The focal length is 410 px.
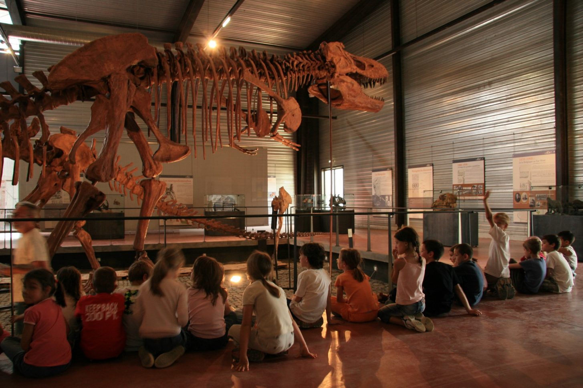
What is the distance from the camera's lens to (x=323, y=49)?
6.50m

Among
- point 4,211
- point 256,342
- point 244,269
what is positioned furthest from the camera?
point 4,211

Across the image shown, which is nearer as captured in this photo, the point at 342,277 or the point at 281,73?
the point at 342,277

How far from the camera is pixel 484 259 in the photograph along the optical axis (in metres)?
8.09

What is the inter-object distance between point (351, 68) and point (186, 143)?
3.04 metres

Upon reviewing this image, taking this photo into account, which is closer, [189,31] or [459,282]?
[459,282]

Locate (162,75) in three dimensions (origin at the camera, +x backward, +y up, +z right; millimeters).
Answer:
(-5355, 1570, -1699)

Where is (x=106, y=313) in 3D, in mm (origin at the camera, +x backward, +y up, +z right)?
(-3119, -921, -1420)

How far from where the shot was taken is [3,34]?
40.5ft

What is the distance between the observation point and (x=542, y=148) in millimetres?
9883

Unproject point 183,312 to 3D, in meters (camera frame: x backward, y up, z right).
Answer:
(-3.10, -0.91, -0.82)

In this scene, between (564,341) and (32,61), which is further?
(32,61)

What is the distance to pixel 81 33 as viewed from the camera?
13828 millimetres

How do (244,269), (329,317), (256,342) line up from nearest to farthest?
(256,342) → (329,317) → (244,269)

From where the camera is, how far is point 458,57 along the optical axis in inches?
479

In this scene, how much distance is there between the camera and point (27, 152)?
6.12 m

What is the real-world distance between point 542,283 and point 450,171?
24.1ft

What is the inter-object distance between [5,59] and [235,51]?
14.1m

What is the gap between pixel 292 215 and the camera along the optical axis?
4.31 metres

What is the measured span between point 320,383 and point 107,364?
5.35 feet

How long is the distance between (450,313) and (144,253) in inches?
149

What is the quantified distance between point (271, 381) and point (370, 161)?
44.6ft

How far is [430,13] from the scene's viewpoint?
506 inches
